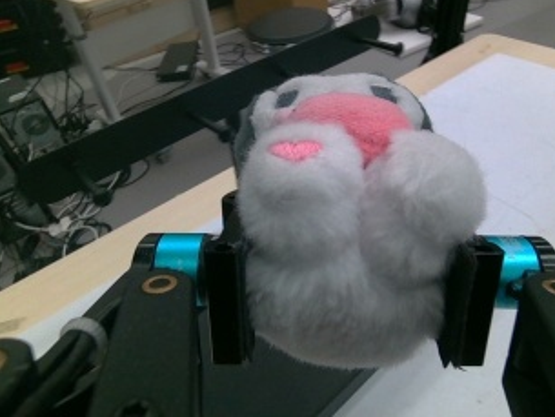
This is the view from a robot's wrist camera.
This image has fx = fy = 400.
Would a 100 millimeters slot accommodate the grey plush toy at pixel (357, 221) widthwise? (Y/N)
Answer: Y
How long is the grey plush toy at pixel (357, 221), measured along its longest visible side? A rough figure will do.
Answer: Approximately 67 millimeters.
